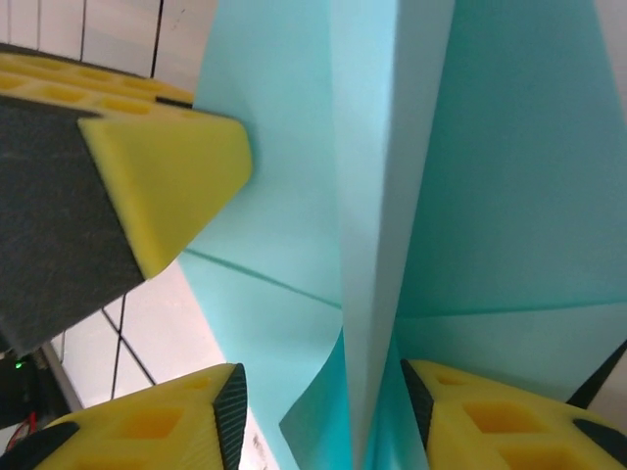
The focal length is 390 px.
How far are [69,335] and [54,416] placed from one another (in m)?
0.101

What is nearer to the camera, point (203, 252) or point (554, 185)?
point (554, 185)

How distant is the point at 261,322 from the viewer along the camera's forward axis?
0.460 ft

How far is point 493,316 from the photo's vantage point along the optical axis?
87mm

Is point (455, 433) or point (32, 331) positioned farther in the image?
point (32, 331)

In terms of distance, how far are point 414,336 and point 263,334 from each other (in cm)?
6.1

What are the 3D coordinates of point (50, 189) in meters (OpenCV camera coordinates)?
(-0.047, -0.009, 0.069)

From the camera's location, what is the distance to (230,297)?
5.77 inches

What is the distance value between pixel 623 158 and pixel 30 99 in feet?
0.364

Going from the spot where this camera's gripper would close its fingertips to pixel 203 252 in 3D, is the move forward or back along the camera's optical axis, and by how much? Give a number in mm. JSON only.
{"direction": "forward", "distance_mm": 48}

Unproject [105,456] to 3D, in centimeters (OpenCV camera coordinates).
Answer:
(-3.1, 3.3, 5.8)

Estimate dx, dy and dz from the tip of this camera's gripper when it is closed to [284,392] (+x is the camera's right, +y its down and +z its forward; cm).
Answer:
(-1.2, 2.0, 4.4)

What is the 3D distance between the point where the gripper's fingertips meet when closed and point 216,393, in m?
0.028

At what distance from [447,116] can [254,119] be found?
4.7 cm

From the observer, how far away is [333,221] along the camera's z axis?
110 mm

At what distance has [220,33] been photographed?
0.094 meters

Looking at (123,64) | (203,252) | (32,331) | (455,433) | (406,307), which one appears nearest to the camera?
(455,433)

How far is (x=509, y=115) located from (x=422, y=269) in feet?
0.133

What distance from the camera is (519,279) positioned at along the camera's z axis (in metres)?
0.083

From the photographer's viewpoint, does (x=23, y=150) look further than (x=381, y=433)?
No

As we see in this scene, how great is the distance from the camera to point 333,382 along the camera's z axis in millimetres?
93

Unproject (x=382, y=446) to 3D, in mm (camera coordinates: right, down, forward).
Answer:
(16, 48, 90)

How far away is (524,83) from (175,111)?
0.077m

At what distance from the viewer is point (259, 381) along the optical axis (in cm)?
14.6

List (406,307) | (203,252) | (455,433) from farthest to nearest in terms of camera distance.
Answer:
(203,252) → (406,307) → (455,433)

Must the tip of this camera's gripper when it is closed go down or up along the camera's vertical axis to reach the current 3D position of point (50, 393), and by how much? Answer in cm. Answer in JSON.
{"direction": "down", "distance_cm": 10.4}

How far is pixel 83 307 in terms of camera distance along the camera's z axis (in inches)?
3.25
